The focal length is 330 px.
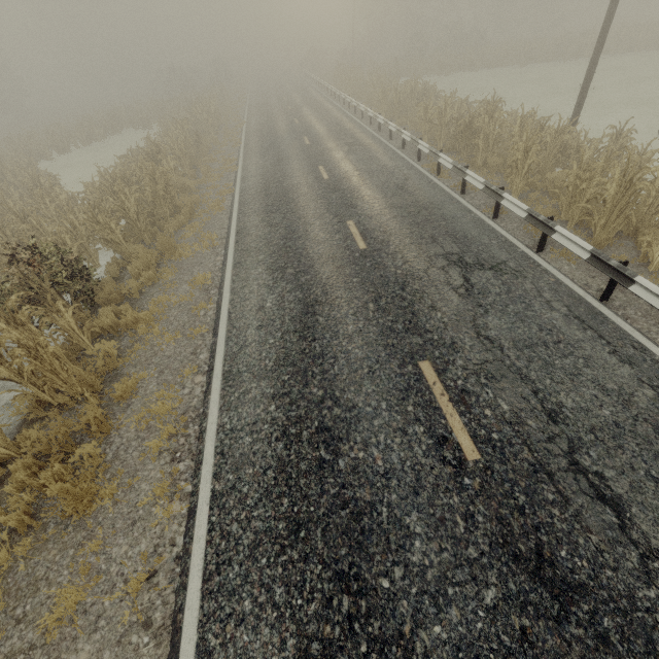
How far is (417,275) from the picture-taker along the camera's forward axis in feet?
24.4

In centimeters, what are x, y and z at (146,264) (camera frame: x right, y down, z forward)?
(-532, -190, 959)

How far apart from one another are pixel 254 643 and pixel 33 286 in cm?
798

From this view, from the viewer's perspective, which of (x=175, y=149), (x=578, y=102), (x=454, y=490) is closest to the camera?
(x=454, y=490)

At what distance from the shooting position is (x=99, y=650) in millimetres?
3580

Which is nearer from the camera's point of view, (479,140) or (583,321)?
(583,321)

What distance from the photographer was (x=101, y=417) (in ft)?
17.9

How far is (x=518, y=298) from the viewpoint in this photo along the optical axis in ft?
21.4

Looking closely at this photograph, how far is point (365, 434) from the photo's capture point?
4758 mm

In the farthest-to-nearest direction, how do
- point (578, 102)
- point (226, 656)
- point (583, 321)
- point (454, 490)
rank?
point (578, 102) → point (583, 321) → point (454, 490) → point (226, 656)

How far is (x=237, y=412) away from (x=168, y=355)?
2.55 meters

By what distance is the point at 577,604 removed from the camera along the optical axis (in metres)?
3.15

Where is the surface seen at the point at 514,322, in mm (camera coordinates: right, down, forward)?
(3381, -122, 6027)

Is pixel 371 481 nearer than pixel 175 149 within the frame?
Yes

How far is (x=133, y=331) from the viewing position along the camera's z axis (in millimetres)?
7738

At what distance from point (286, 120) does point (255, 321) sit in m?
21.1

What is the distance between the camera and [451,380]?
5.23m

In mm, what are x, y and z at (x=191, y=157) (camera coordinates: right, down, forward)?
(-7401, -9217, 17609)

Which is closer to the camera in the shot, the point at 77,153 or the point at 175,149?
the point at 175,149
